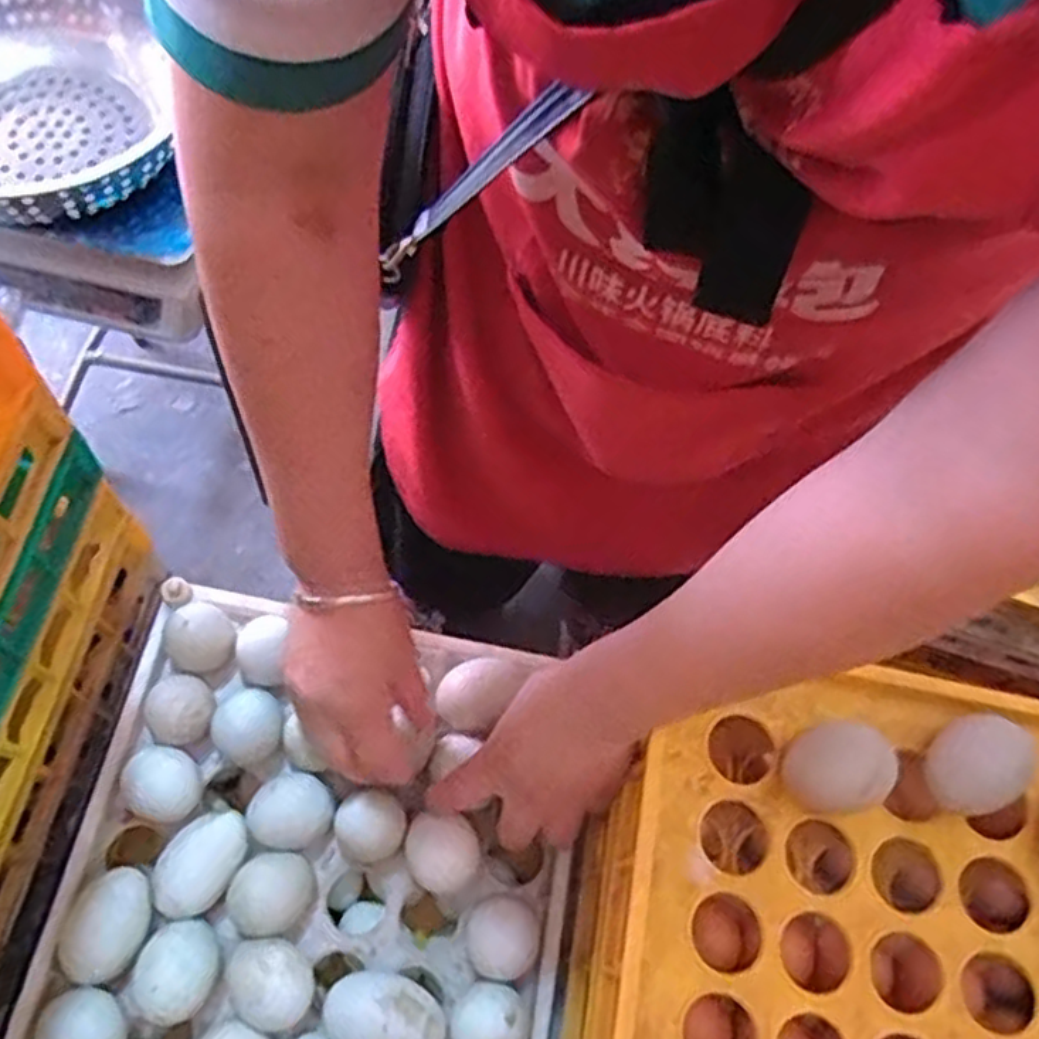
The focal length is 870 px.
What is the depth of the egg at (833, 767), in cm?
45.8
